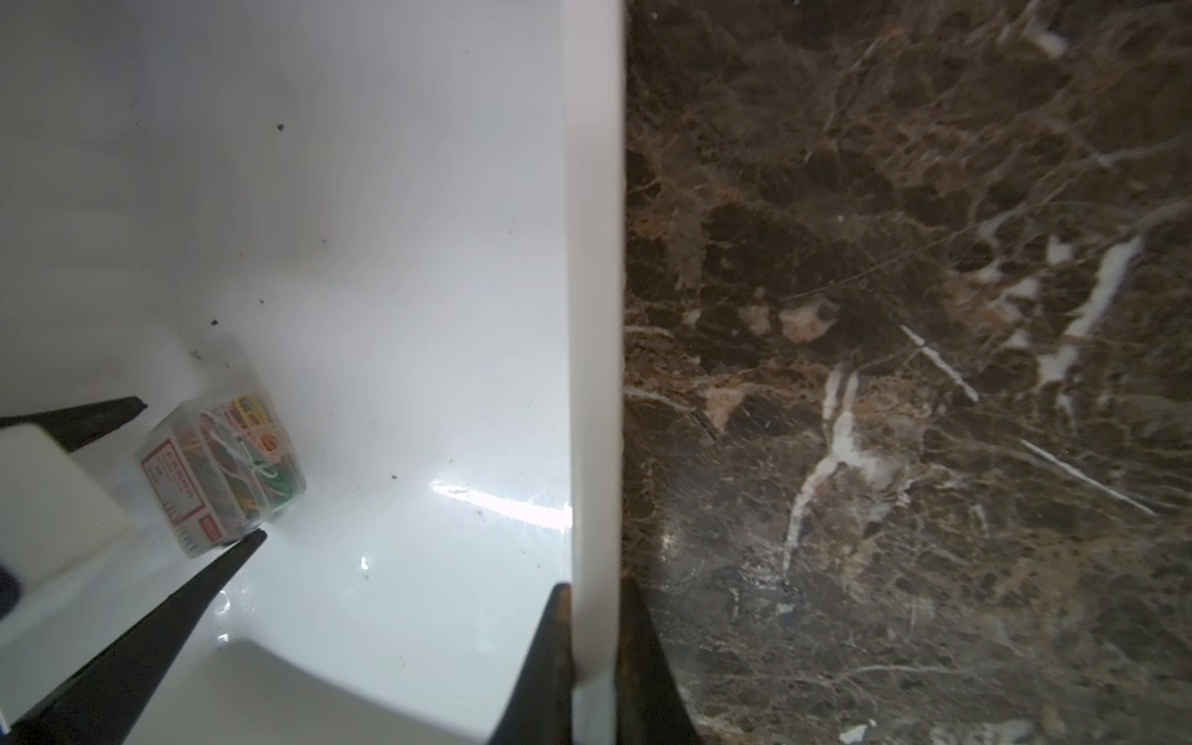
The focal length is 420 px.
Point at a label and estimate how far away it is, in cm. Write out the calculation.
Pixel: (180, 498)
Edges: (155, 449), (190, 517)
Size in pixels = √((190 − 155)² + (517 − 449)²) = 76 px
Actual size ≈ 2.9 cm
Distance = focal length × actual size / size in pixels = 420 × 2.9 / 76 = 16.0 cm
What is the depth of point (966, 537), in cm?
13.4
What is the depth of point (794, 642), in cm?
15.5
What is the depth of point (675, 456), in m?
0.15
